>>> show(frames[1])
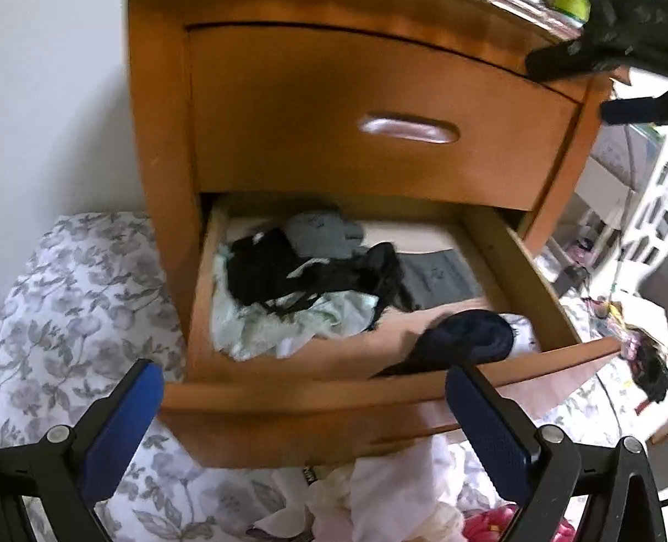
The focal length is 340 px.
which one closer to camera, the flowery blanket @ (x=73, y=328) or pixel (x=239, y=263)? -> I'd say pixel (x=239, y=263).
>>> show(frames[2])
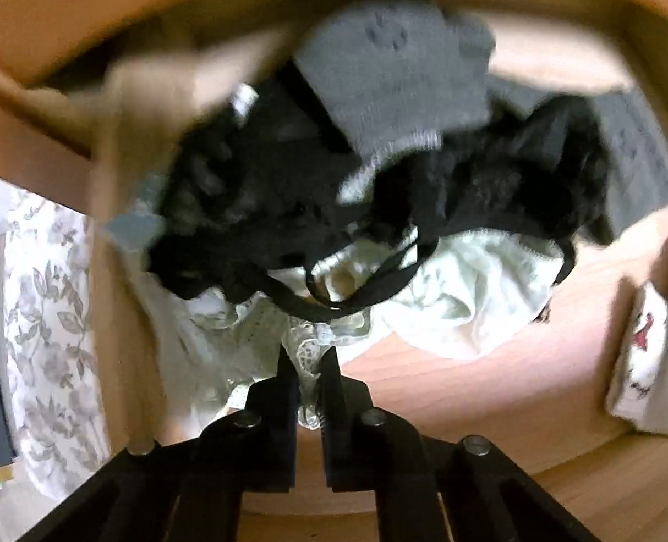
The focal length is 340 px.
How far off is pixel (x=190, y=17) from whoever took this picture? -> It's about 13.7 centimeters away.
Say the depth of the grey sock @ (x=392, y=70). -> It's roughly 10.4 centimeters from the lens.
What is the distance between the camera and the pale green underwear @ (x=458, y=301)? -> Approximately 11.6 centimeters.
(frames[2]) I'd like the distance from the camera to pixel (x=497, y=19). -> Somewhere near 14.7 centimeters.
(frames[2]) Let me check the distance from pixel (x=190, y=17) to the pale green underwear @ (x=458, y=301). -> It comes to 19.8 centimeters.
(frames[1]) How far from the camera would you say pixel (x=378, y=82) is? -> 23.7 centimeters, roughly.
